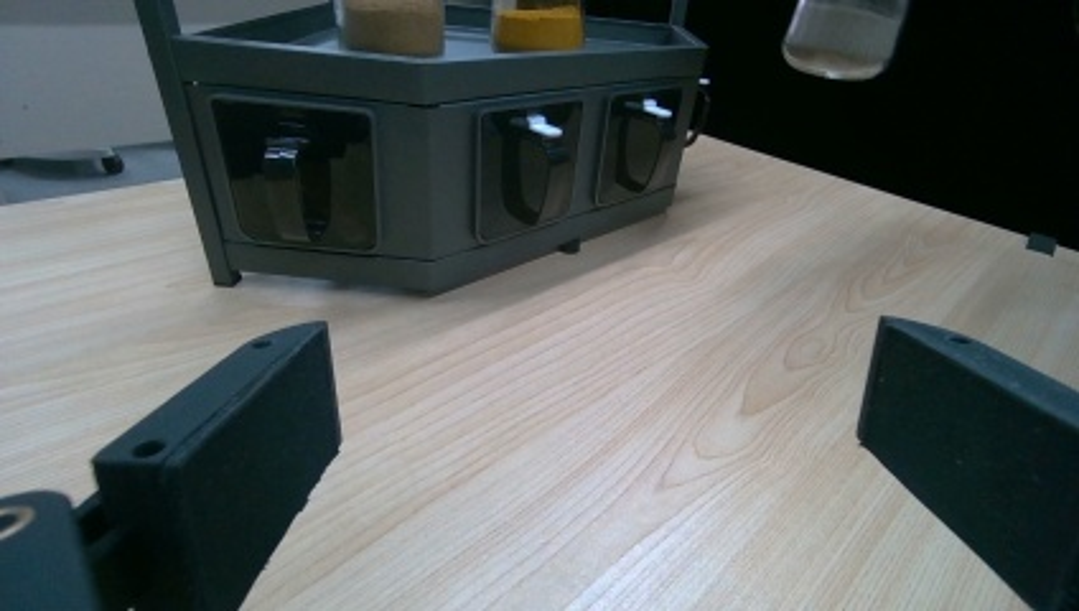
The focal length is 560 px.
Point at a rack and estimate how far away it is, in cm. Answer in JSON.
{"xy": [433, 192], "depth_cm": 34.7}
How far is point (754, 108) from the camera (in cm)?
105.8
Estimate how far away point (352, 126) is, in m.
0.322
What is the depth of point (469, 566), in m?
0.224
